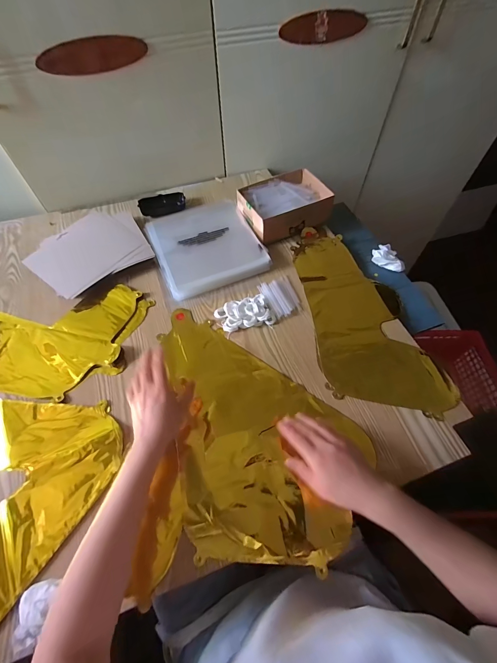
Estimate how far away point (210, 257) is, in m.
0.639
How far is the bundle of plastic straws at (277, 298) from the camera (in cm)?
58.8
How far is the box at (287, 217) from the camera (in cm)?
68.3
